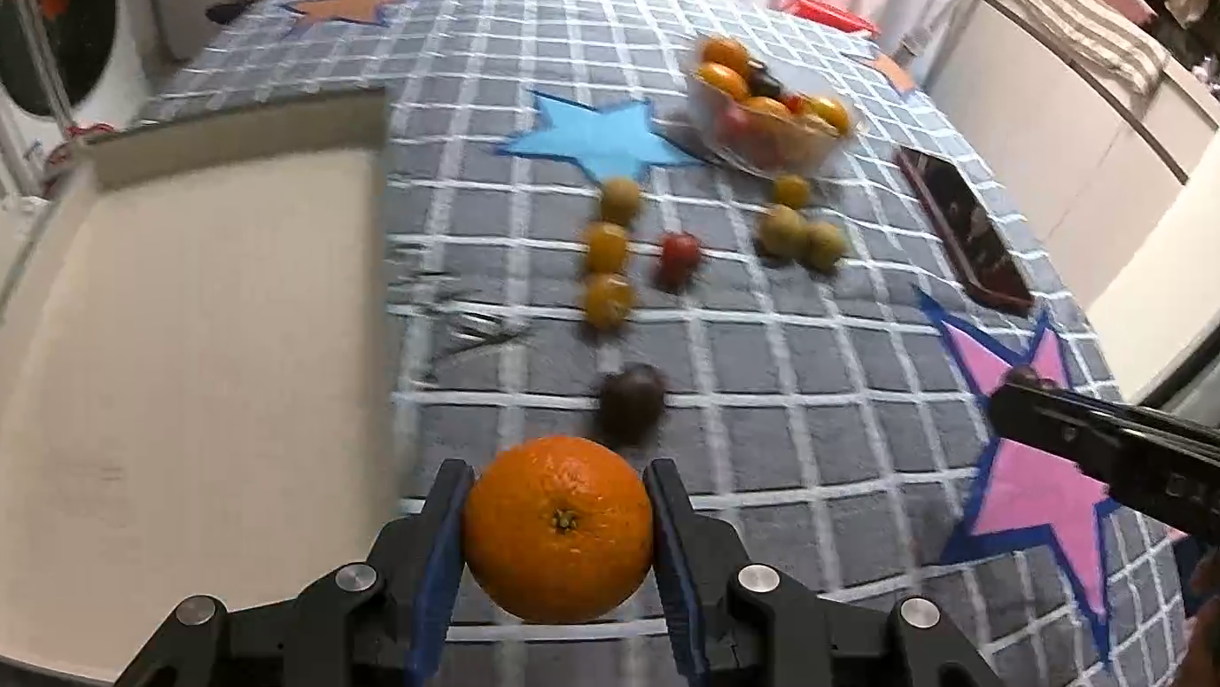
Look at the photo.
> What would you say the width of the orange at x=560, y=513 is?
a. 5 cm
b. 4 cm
b
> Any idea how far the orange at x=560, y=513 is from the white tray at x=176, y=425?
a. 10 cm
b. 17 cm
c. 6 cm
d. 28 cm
b
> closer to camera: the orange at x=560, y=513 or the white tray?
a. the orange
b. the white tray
a
